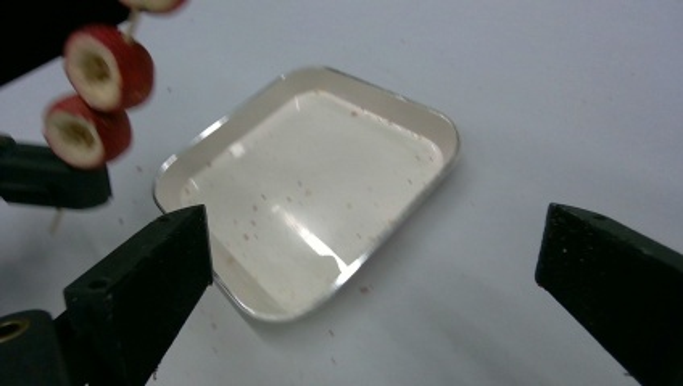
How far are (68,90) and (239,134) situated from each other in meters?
0.252

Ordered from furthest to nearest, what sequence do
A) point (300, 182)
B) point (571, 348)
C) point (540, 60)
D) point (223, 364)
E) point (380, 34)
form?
point (380, 34) > point (540, 60) > point (300, 182) > point (223, 364) > point (571, 348)

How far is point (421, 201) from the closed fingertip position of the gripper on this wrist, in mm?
76

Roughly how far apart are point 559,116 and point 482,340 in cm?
14.4

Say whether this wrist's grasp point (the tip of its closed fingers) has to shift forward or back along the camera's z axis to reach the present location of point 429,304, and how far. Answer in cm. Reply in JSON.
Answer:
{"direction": "forward", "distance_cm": 4.7}

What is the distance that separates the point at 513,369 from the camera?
137 mm

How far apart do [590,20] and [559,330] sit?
23.8cm

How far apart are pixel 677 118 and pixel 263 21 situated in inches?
13.83

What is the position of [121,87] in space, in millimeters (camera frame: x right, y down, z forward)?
(-83, -40, 132)

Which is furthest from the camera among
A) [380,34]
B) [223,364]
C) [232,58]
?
[232,58]

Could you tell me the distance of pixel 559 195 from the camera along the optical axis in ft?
0.584

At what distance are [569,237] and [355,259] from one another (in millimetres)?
110

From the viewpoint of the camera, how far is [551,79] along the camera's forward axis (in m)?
0.229

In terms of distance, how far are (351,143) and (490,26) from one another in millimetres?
160

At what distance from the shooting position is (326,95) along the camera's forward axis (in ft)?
0.869

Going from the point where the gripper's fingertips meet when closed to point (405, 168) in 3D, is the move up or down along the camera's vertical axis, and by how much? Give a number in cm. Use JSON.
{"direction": "up", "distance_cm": 2.1}

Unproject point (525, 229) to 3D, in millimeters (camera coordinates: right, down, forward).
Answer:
(91, 18, 171)

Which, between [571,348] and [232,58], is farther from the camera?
[232,58]

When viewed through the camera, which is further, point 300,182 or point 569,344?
point 300,182

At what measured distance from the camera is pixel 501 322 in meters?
0.149

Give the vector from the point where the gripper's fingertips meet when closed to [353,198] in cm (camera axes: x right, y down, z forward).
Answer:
(-0.2, -0.3, 8.8)

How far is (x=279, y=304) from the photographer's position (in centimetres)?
17.2

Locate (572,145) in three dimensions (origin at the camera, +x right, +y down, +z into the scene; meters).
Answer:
(0.129, -0.026, 0.194)

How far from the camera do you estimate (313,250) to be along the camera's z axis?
186 millimetres

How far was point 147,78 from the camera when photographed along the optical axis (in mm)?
138

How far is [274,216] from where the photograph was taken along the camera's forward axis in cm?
20.5

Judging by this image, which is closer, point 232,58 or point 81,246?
point 81,246
